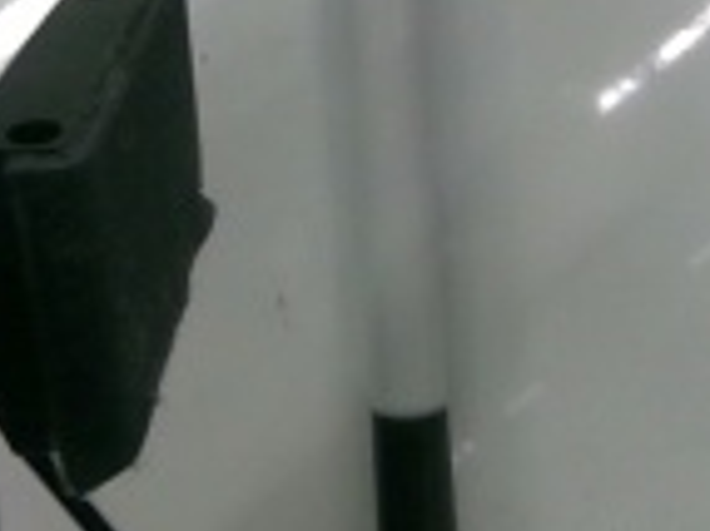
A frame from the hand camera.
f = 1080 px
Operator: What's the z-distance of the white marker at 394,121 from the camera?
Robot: 13.9 cm.
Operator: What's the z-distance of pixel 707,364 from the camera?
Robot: 15.3 cm.
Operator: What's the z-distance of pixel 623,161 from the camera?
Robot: 14.6 cm.
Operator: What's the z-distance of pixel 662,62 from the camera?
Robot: 14.5 cm.
